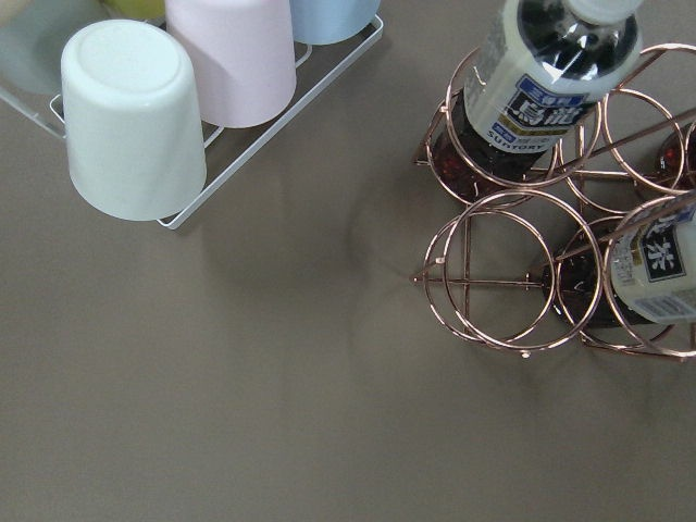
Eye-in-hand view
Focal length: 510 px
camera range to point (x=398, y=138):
0.391m
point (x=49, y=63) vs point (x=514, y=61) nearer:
Point (x=514, y=61)
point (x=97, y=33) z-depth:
0.232m
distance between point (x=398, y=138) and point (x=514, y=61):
0.167m
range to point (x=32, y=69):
0.288m
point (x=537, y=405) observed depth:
0.372m
